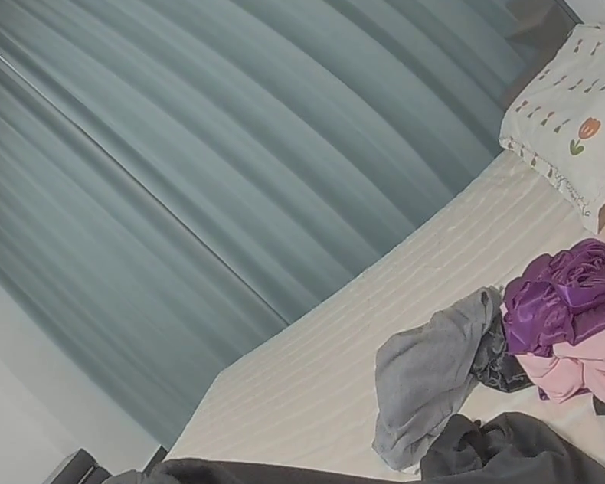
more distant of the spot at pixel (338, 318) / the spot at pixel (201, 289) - the spot at pixel (201, 289)
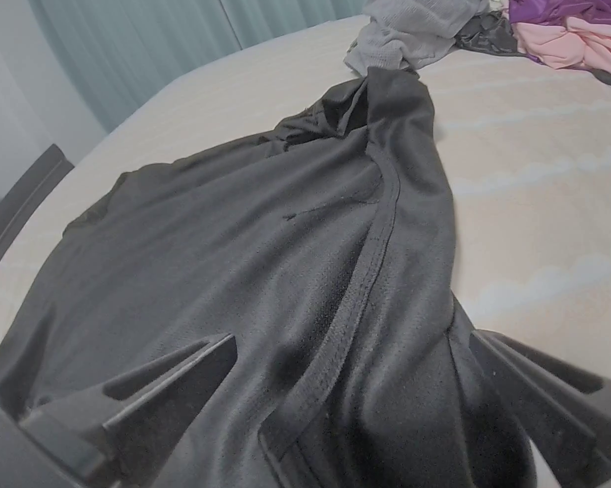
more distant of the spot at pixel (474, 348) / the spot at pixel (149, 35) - the spot at pixel (149, 35)
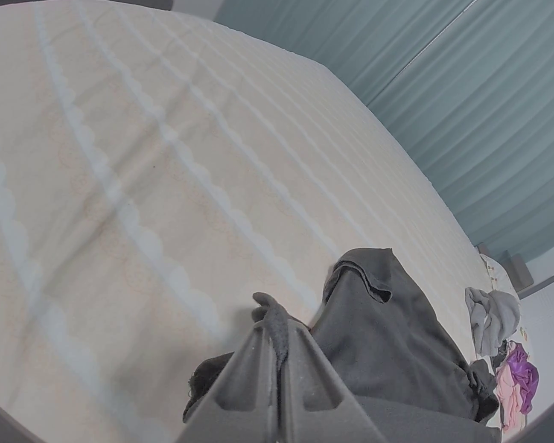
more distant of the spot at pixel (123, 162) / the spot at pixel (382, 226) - the spot at pixel (382, 226)
